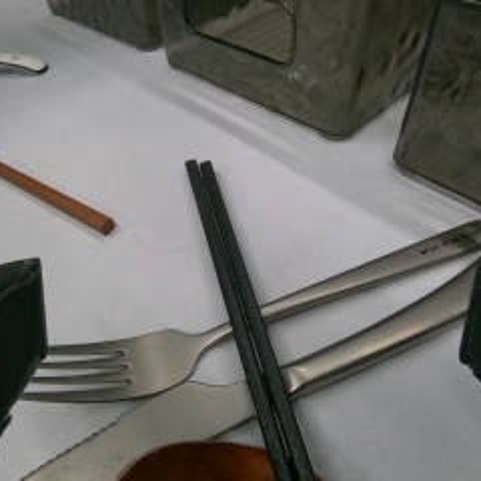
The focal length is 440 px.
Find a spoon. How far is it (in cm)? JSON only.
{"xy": [197, 459], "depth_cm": 12.1}
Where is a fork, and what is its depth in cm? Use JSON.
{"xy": [139, 365], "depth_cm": 15.2}
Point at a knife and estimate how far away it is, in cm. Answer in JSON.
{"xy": [191, 413], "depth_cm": 13.9}
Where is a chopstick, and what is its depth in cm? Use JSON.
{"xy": [85, 215], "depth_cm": 20.3}
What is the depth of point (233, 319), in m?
0.156
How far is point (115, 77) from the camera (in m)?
0.304
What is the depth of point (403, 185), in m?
0.201
